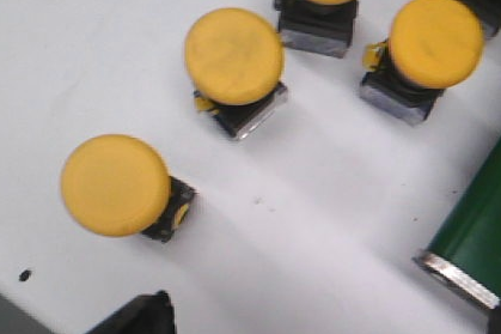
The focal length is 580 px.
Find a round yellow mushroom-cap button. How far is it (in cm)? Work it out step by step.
Location: (114, 182)
Edges: (61, 185), (170, 185)
Span in the image = 170 − 61 = 109 px
Actual span ≈ 3.8 cm
Depth = focal length × actual span / span in the image = 580 × 3.8 / 109 = 20.2 cm
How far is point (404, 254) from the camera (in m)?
0.299
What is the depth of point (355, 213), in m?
0.298
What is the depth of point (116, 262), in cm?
28.3
